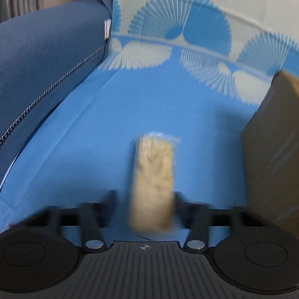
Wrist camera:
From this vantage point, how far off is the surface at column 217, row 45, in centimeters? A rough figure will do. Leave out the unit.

37

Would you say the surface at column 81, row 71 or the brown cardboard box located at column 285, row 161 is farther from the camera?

surface at column 81, row 71

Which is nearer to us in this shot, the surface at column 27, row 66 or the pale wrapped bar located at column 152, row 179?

pale wrapped bar located at column 152, row 179

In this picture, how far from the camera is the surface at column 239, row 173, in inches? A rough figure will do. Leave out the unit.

8

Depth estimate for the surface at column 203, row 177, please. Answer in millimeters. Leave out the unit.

194

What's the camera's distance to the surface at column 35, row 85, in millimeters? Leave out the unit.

200

